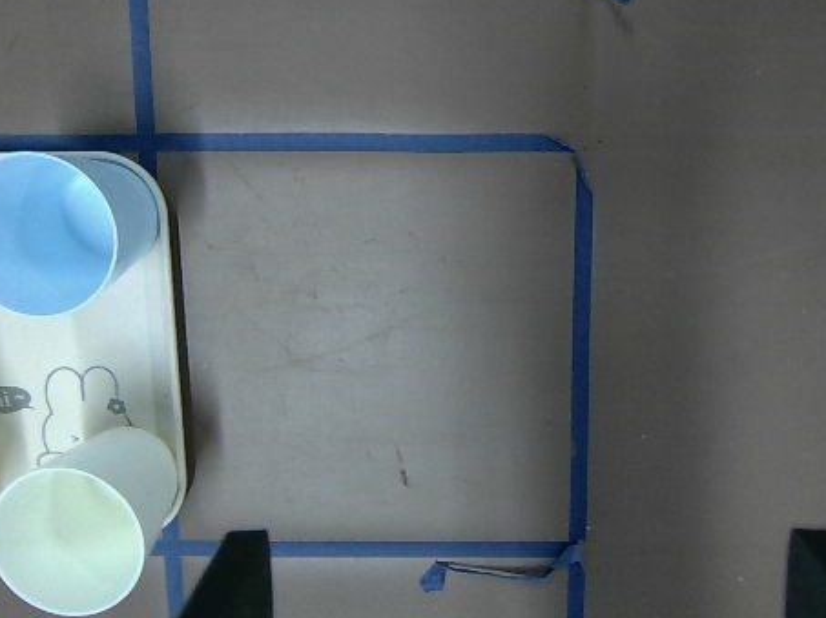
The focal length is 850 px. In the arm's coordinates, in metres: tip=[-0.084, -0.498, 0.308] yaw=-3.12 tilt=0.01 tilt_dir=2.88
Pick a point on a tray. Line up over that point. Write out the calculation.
Tray: pixel (31, 385)
Spot straight below the gripper: (495, 282)
Gap right in the picture ≈ -0.266 m
Gap up in the picture ≈ -0.055 m
Picture right, in the arm's axes = (cos(yaw), sin(yaw)) = (cos(-3.12), sin(-3.12)) = (-1.000, -0.022)
Picture up, in the arm's axes = (-sin(yaw), cos(yaw)) = (0.022, -1.000)
Move = gap right × picture right + gap up × picture up = -0.266 × (-1.000, -0.022) + (-0.055) × (0.022, -1.000) = (0.265, 0.061) m
Target = tip + move = (-0.084, -0.498) + (0.265, 0.061) = (0.181, -0.437) m
Length of the move = √(0.265² + 0.061²) = 0.272 m
Lined up already (within 0.02 m)? 0.272 ≥ 0.02, so no
